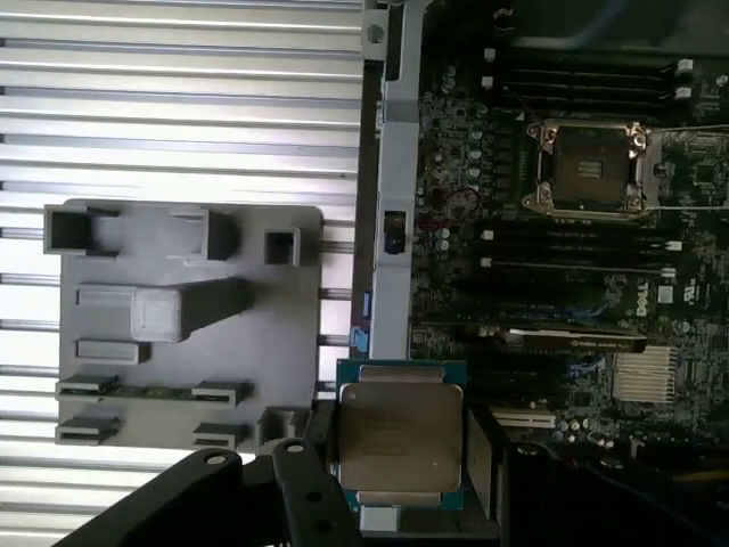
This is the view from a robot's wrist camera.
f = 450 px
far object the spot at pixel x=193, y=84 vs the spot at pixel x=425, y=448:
the spot at pixel x=193, y=84
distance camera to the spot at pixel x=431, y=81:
352 millimetres
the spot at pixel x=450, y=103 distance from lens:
352 millimetres
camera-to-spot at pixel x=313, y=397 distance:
378 millimetres
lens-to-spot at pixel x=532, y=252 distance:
353 millimetres
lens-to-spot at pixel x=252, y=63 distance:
372 millimetres
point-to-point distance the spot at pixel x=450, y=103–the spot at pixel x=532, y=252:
134 millimetres
